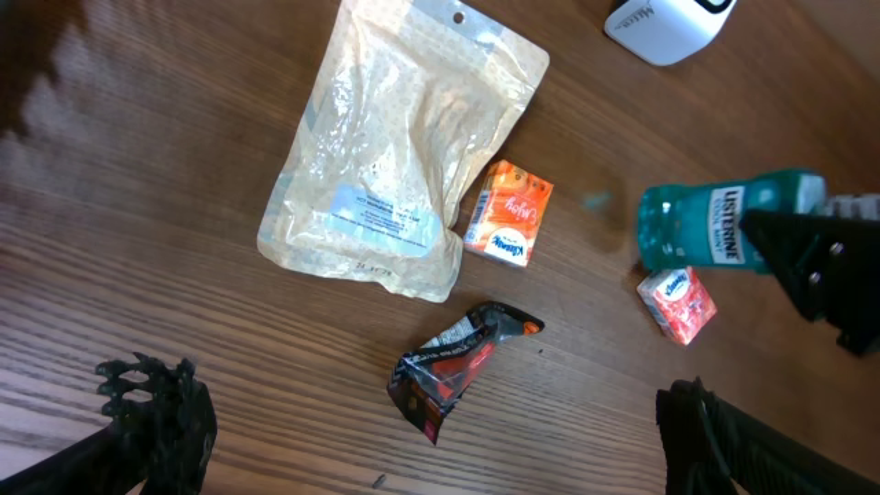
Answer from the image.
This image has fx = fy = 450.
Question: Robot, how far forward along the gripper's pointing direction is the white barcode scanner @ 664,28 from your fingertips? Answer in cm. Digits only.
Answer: 36.2

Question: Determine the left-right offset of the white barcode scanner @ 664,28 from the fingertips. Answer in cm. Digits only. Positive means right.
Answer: 19.5

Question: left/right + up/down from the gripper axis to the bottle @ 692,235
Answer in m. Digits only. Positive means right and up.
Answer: (0.198, -0.073)

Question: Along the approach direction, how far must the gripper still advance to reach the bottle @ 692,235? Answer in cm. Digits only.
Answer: 24.8

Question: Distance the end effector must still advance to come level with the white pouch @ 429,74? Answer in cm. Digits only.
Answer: 27.1

